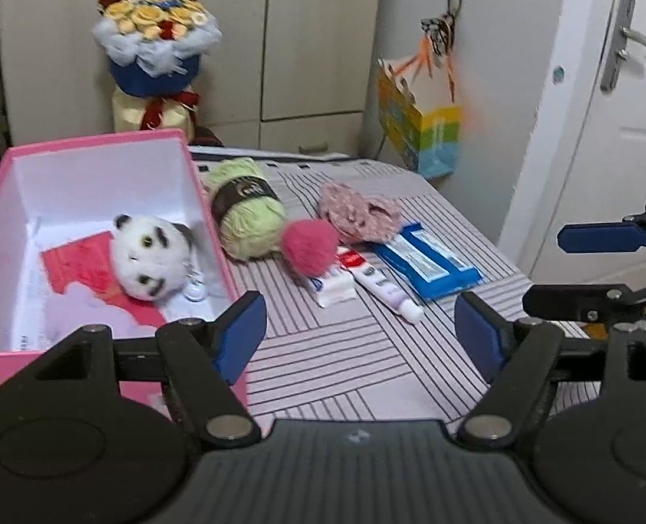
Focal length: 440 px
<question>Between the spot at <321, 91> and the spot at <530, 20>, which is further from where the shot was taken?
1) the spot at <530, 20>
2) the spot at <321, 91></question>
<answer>2</answer>
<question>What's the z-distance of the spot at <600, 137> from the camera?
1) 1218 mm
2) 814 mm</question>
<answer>2</answer>
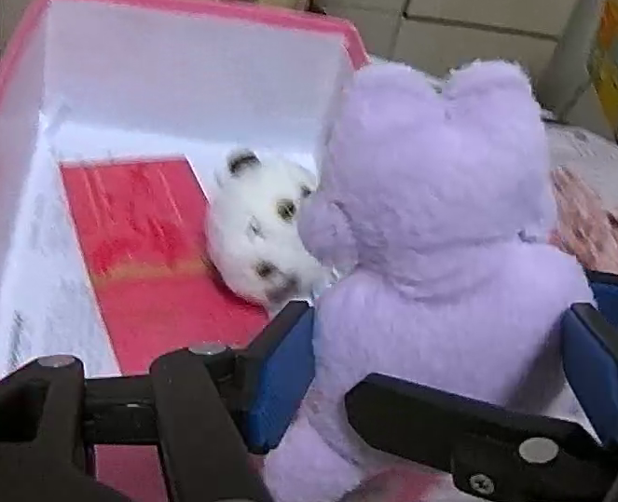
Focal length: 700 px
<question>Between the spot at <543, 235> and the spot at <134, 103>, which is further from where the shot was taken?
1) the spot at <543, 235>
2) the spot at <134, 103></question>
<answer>2</answer>
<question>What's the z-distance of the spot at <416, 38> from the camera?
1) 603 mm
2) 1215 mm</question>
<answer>2</answer>
